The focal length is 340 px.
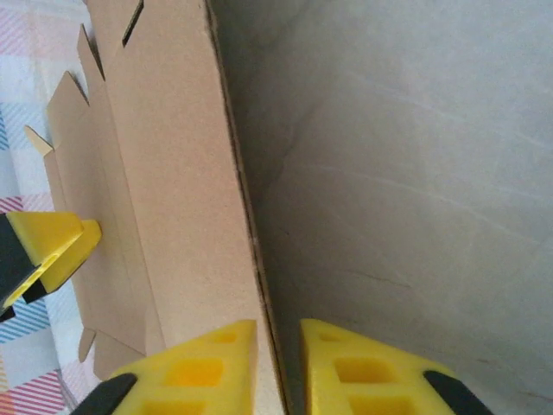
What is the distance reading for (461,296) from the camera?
81 millimetres

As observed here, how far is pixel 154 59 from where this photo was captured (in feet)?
0.476

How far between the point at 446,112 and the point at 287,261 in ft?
0.234

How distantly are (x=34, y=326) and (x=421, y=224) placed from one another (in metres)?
0.782

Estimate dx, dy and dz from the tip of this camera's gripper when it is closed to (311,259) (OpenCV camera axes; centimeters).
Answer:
(1.2, -1.8, 2.2)

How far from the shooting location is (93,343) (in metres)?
0.371

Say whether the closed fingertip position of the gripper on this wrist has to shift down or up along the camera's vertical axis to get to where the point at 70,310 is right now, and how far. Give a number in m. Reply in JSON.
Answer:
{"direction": "down", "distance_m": 0.100}

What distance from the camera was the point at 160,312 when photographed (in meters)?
0.200

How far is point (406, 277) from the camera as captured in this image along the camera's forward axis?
0.091m

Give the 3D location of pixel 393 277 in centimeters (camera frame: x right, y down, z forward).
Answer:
(3.4, 1.9, 9.4)

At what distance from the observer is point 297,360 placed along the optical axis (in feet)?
0.425

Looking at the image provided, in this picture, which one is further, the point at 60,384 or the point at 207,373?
the point at 60,384

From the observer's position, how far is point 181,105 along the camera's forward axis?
13.3cm

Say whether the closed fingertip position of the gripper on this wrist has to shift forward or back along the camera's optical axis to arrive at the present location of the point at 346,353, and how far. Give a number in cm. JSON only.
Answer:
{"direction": "back", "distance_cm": 2.2}

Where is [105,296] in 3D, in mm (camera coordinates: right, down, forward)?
(-145, 77, 294)

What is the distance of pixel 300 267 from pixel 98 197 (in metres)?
0.203

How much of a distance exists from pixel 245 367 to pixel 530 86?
3.10 inches

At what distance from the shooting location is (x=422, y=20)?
77 millimetres

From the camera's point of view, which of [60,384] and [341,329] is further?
[60,384]

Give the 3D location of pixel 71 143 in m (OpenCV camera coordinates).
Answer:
(-0.176, -0.056, 0.294)

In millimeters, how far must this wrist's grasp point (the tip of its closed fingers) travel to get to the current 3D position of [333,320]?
27

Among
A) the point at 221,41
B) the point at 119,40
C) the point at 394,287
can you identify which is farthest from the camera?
the point at 119,40

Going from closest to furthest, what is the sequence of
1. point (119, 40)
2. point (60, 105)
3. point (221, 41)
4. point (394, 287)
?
point (394, 287)
point (221, 41)
point (119, 40)
point (60, 105)

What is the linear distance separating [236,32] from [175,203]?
2.95 inches

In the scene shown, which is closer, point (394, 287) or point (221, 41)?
point (394, 287)

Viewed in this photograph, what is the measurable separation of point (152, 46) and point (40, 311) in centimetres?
70.1

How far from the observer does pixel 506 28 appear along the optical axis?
0.217 ft
